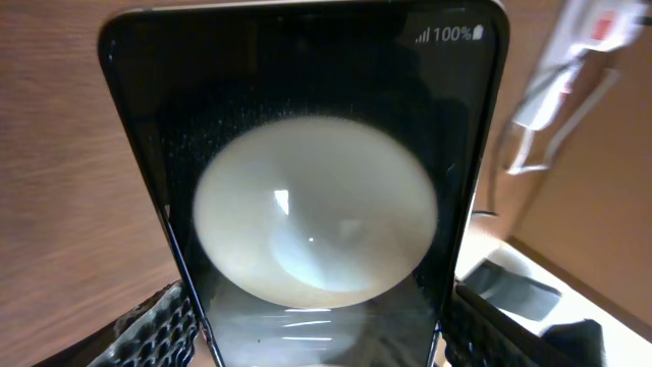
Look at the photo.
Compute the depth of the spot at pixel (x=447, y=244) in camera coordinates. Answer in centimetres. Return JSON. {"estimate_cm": 7.9}
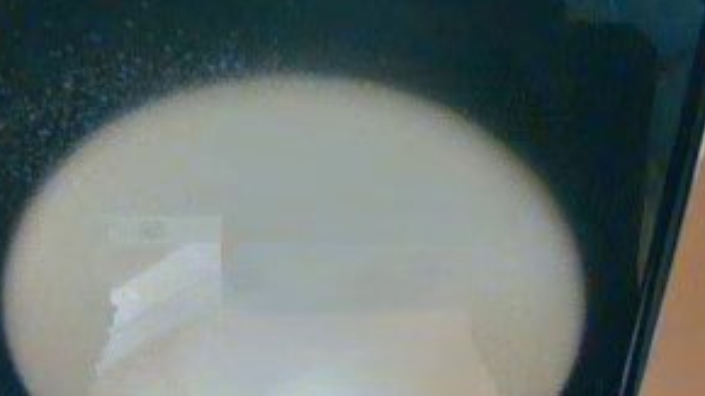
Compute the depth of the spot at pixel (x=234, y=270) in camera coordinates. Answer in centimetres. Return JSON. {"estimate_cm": 7.1}
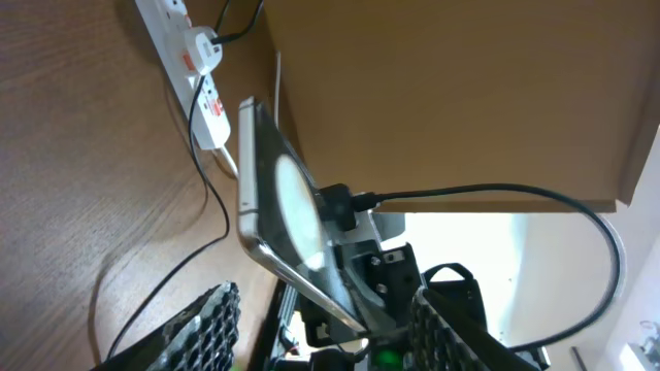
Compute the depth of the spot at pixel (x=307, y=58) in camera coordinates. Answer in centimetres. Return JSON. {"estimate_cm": 77.0}
